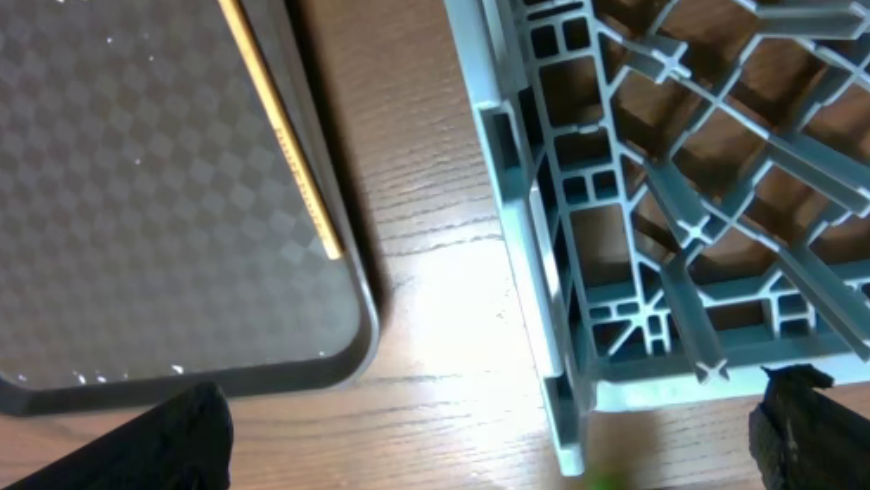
Suppose the planner mirrors the frame horizontally. Which side, right or left, holds the black tray at (135, 272)? Answer: Right
If this photo were printed as a transparency, would the wooden stick at (258, 68) appear on the right or left when viewed face-up? Answer: Left
Someone directly in front of the camera, looking back at it, wants to face the wooden stick at (258, 68). Should they turn left or right? Answer: Right
